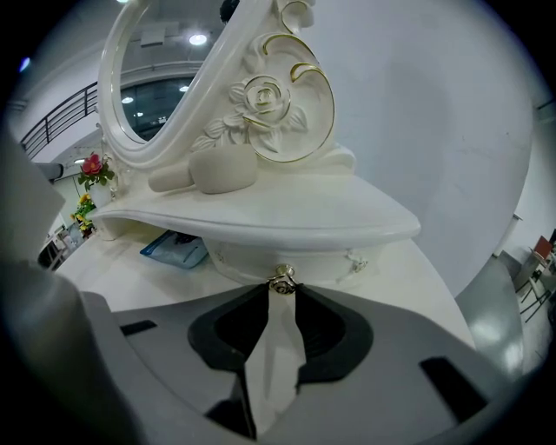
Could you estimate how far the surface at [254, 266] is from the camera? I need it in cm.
11.4
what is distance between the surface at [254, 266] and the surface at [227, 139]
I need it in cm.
17.3
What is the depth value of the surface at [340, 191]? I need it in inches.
4.8
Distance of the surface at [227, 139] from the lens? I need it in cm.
16.3
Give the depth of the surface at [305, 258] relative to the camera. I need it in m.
0.105
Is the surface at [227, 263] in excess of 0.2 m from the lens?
No
